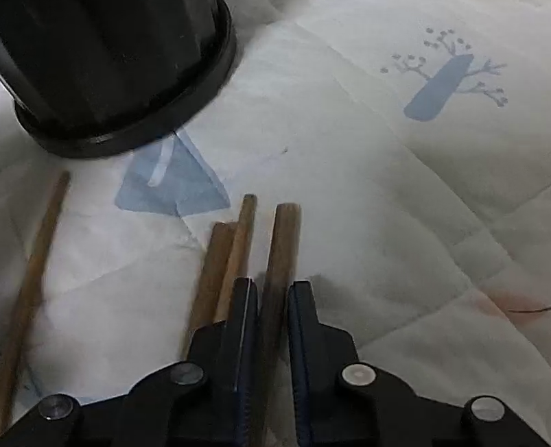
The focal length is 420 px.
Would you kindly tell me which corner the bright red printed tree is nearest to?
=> The printed tree is actually blue, and it is nearest to the top right corner.
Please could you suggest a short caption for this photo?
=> Gripper reaching among thin wooden sticks
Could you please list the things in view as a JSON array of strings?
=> ["wooden sticks", "black container", "white patterned cloth", "black gripper fingers"]
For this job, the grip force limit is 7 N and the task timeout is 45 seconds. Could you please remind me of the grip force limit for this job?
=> 7 N
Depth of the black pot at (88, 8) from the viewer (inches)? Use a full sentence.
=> The distance between the lens and the black pot at (88, 8) is 4.3 in.
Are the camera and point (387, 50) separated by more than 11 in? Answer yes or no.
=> No
